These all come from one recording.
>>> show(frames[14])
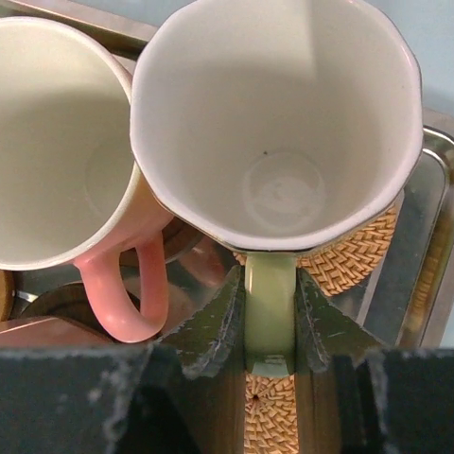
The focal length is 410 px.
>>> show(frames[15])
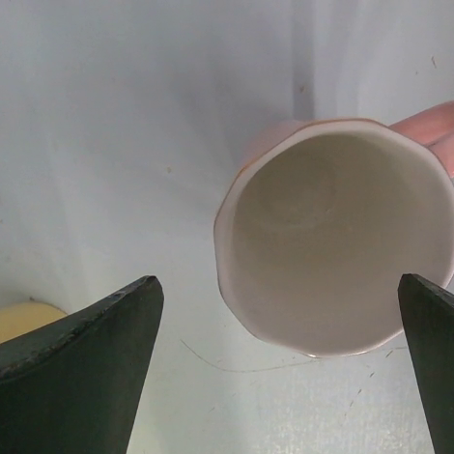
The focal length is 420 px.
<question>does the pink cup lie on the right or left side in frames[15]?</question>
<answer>right</answer>
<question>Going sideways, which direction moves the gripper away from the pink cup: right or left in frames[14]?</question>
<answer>right</answer>
